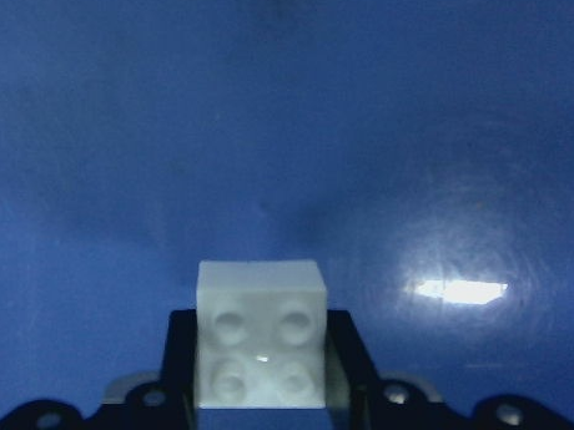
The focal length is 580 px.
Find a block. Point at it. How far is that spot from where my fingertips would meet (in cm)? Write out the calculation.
Where the fingertips would meet: pixel (265, 340), depth: about 16.0 cm
Block: pixel (262, 310), depth: about 14.2 cm
Forward = object depth - fingertip depth = 14.2 - 16.0 = -1.8 cm
Right of the fingertips: about -0.2 cm
Down from the fingertips: about -1.4 cm
Straight-line distance = sqrt(forward^2 + right^2 + down^2) = sqrt((-1.8)^2 + (-0.2)^2 + (-1.4)^2) = 2.3 cm
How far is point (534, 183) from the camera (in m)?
0.173
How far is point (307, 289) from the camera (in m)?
0.143
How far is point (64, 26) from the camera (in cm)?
17.5
